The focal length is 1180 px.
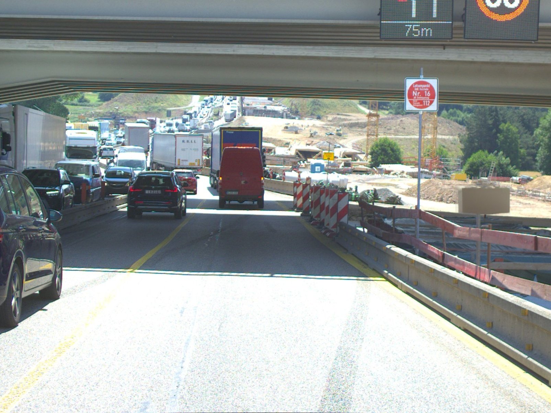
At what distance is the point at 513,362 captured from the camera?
33.9 ft

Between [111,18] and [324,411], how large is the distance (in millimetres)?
17612

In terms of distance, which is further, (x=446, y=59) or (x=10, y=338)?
(x=446, y=59)

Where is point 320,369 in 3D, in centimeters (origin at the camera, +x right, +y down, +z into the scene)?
(37, 133, 966)

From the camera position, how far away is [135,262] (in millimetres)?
21227

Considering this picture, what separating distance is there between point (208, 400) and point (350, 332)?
12.8ft

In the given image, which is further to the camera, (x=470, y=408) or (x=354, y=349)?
(x=354, y=349)

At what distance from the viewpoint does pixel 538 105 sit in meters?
61.2

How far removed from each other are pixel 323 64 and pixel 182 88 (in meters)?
9.99

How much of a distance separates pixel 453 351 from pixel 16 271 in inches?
167

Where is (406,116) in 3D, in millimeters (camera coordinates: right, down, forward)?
(2352, -1617, 21253)

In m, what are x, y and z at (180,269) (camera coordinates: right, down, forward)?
(-1.59, 1.06, 19.72)

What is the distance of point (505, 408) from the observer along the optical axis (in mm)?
8211

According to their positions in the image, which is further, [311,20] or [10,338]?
[311,20]

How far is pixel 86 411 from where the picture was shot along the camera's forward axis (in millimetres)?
7812

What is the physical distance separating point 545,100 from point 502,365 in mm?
48793

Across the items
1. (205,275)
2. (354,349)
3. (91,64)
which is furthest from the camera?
(91,64)

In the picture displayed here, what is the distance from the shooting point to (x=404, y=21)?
2164cm

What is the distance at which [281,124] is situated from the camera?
231ft

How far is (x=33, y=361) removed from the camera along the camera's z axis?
32.3 feet

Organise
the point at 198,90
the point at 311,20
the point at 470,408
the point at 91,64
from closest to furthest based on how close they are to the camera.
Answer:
the point at 470,408, the point at 311,20, the point at 91,64, the point at 198,90

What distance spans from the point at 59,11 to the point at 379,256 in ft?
28.7

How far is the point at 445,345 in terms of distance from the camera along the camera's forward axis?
11269 millimetres
